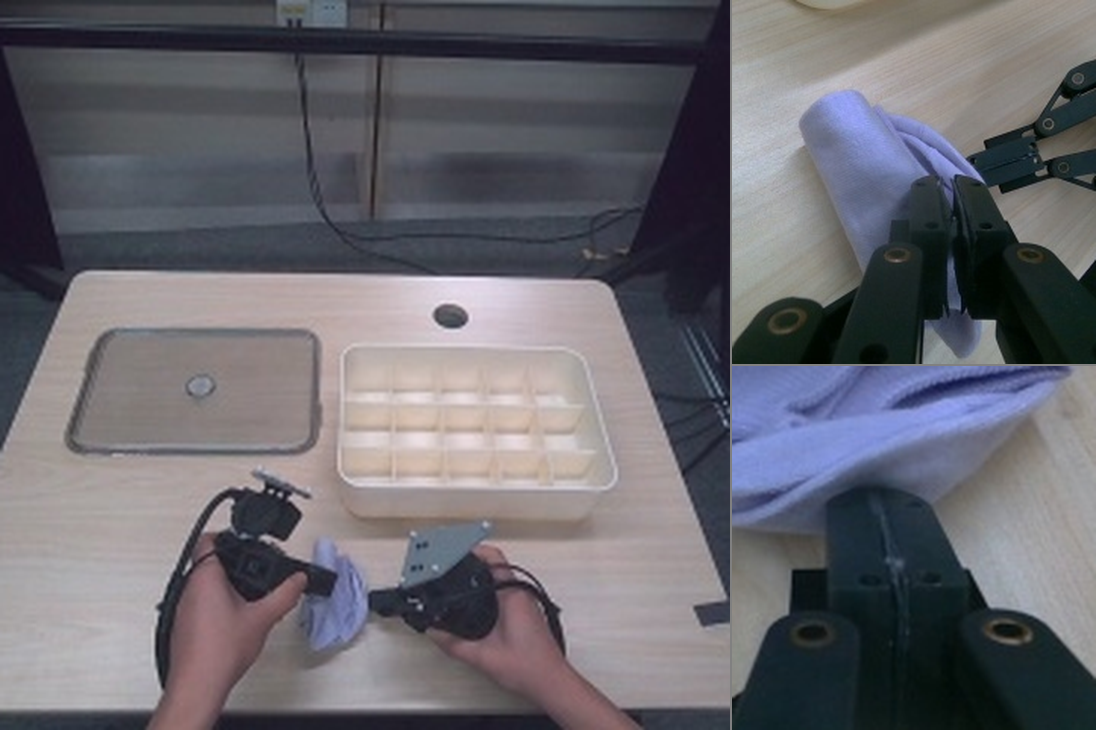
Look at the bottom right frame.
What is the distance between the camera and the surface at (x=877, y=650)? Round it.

7 centimetres

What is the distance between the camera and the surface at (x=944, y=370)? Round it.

10 centimetres

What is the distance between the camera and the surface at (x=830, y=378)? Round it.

10 centimetres

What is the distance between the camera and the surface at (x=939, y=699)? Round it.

7 centimetres

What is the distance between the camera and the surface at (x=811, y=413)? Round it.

10 centimetres

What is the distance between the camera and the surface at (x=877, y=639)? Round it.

7 centimetres

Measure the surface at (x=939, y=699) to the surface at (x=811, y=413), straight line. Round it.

5 centimetres

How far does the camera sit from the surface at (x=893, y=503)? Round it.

9 centimetres

